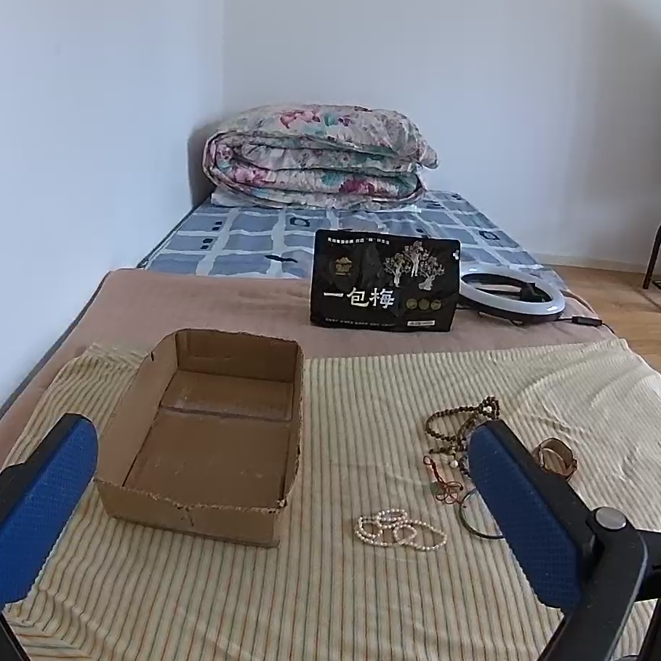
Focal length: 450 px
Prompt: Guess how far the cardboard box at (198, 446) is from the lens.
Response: 44.9 centimeters

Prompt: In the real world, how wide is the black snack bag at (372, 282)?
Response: 14.9 centimeters

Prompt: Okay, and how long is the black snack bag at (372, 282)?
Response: 23.6 centimeters

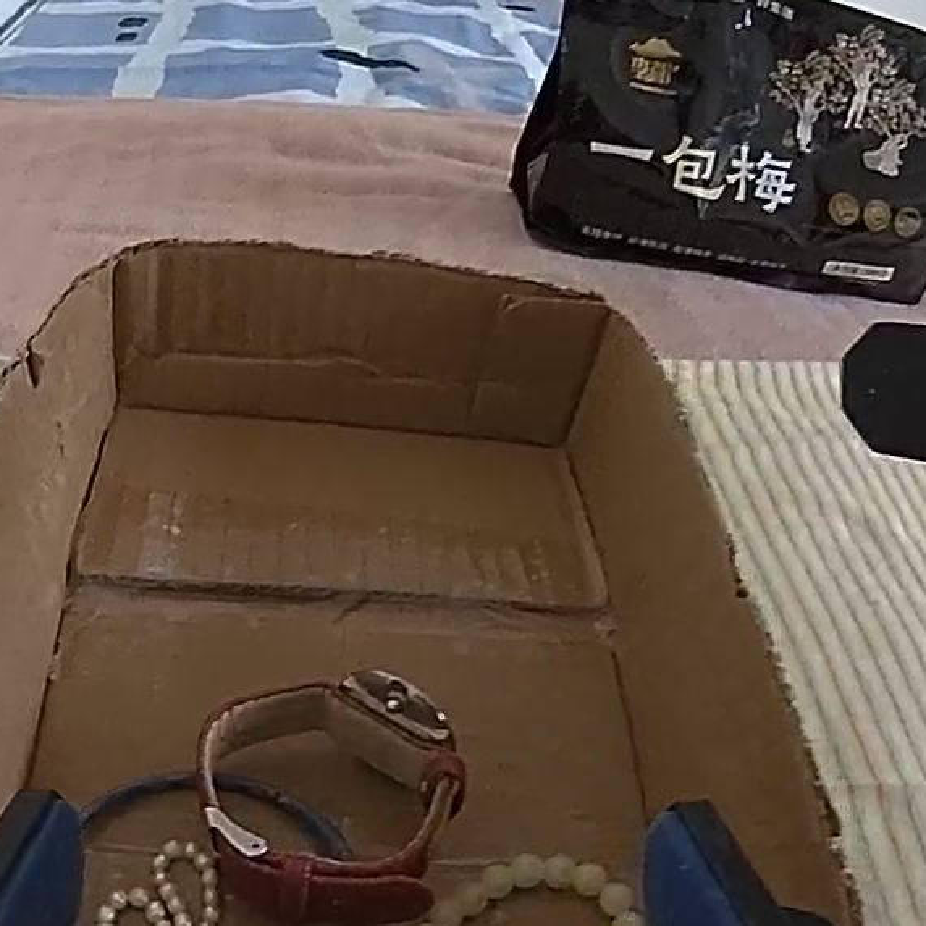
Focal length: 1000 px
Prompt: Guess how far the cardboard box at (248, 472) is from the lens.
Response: 30.6 centimeters

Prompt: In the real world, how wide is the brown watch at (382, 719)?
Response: 5.6 centimeters

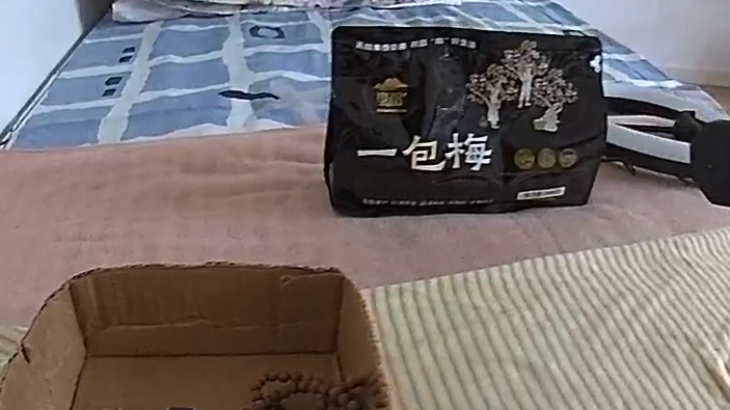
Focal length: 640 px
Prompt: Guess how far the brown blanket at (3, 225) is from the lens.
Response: 49.7 centimeters

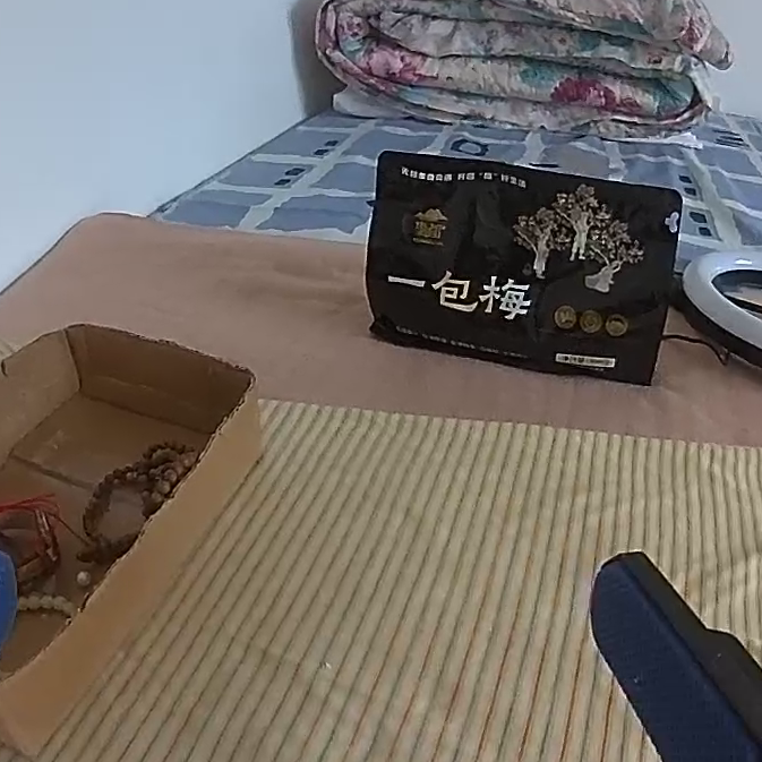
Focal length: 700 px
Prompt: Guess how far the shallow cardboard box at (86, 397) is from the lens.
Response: 49.8 centimeters

